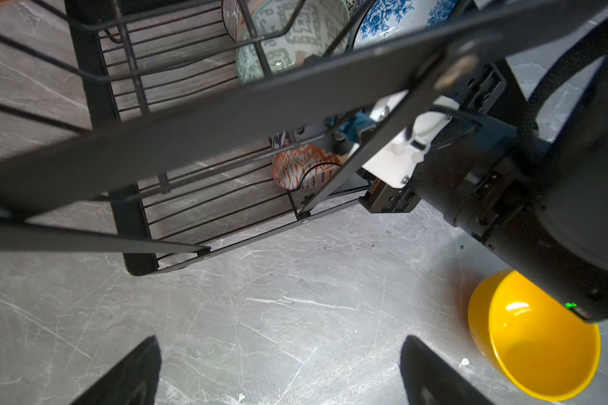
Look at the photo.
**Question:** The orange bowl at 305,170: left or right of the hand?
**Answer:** right

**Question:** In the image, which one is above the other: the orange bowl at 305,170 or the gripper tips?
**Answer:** the orange bowl at 305,170

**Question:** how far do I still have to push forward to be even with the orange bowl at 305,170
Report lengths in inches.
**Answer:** 8.1 inches

